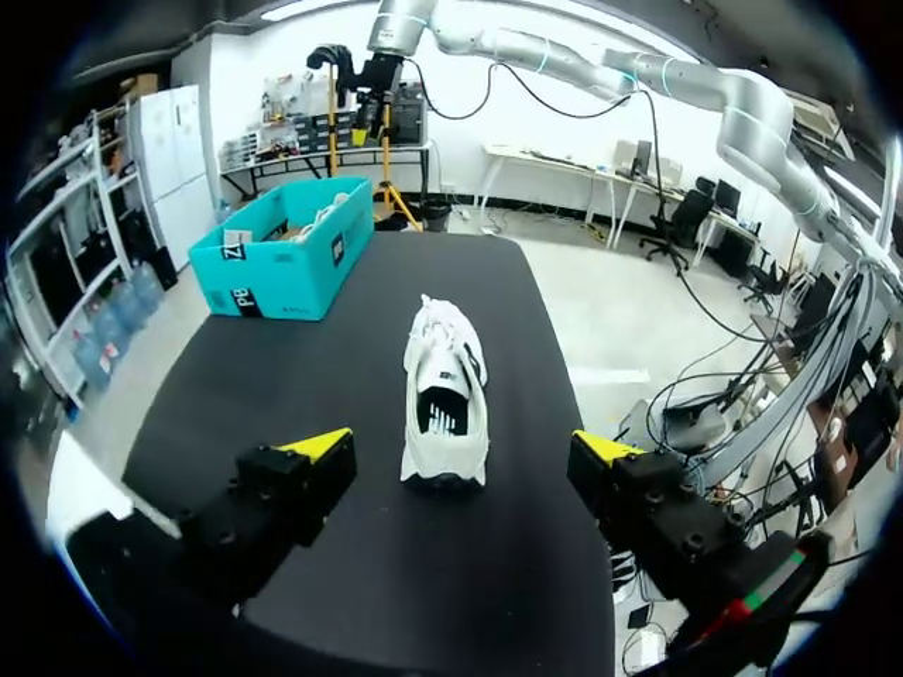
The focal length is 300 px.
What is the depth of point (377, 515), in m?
0.265
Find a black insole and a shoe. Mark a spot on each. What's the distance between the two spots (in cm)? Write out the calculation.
Black insole: pixel (438, 401), depth ~ 31.8 cm
Shoe: pixel (462, 377), depth ~ 32.5 cm
Difference across the image ~ 3.7 cm
Depth difference = 32.5 - 31.8 = 0.7 cm
Total distance = sqrt(difference across the image**2 + depth difference**2) = sqrt(3.7**2 + 0.7**2) = 3.8 cm
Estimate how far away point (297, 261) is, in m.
0.397
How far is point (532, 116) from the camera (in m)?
2.405
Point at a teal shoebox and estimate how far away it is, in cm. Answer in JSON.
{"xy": [284, 278], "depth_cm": 41.7}
